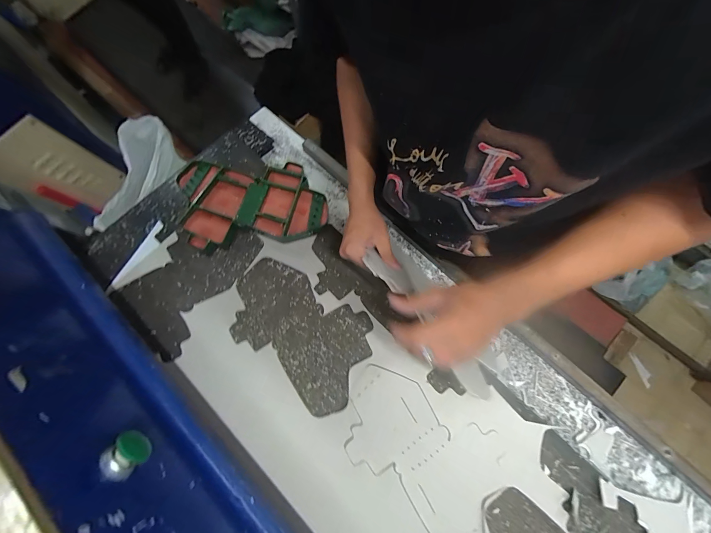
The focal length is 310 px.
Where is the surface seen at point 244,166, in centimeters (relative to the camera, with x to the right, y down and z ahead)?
(-24.8, -22.5, 68.5)

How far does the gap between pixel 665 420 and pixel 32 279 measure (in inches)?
94.38

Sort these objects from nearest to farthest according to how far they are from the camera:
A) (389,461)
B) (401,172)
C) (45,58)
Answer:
(401,172)
(389,461)
(45,58)

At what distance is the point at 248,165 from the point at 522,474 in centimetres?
79.7

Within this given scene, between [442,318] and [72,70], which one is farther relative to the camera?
[72,70]

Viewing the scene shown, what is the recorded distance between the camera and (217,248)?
0.631 metres

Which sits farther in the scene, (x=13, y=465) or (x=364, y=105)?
(x=364, y=105)

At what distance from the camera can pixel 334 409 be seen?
0.545 meters

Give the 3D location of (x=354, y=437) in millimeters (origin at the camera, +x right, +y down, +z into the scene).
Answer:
(-1, 299, 533)

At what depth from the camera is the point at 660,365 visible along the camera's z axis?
5.102 feet

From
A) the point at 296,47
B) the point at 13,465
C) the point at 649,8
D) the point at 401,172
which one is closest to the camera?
the point at 649,8

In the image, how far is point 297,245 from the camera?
0.682 m

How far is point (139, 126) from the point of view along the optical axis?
3.069 ft

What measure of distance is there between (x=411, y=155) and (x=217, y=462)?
497mm

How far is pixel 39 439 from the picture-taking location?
0.945 ft

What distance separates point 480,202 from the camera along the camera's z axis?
338 millimetres

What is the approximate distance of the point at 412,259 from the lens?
64.7 centimetres

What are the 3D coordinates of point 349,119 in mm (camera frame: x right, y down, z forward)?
(-9, -225, 469)

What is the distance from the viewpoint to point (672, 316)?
1612 millimetres

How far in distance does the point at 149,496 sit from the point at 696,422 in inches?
87.79

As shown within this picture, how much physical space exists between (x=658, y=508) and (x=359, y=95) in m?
0.821

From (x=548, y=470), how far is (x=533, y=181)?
0.515 meters
